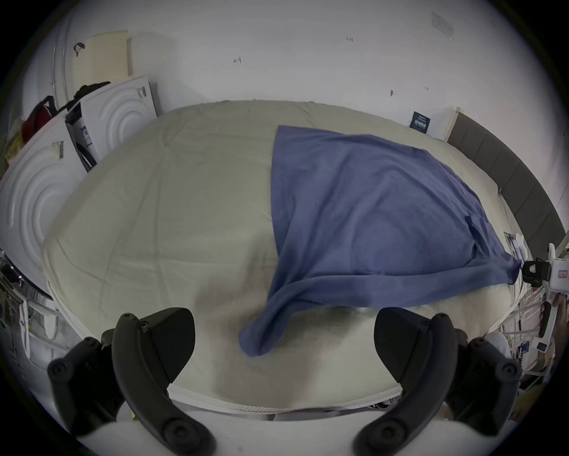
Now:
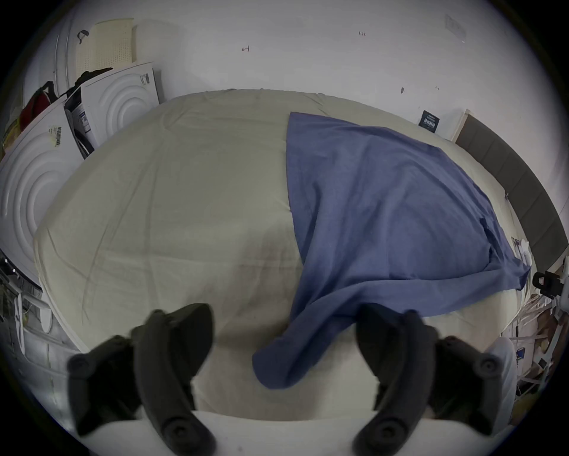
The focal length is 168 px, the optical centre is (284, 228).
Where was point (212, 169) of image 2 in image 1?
[208, 186]
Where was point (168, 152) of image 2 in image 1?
[169, 169]
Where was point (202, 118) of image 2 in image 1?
[198, 134]
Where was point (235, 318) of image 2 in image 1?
[226, 305]
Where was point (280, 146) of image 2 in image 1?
[266, 162]
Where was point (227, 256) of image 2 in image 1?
[221, 258]
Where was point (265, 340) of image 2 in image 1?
[249, 321]
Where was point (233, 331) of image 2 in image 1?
[225, 315]
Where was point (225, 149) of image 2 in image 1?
[219, 166]
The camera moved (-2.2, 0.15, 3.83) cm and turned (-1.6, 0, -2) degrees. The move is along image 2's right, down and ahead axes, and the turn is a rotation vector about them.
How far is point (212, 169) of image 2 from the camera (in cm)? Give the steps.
Same point in image 1: (208, 186)
Lens distortion: too large to triangulate
Depth ~ 21.3 cm
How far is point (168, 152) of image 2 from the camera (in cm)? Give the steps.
Same point in image 1: (169, 169)
Lens distortion: too large to triangulate
Depth ~ 24.4 cm
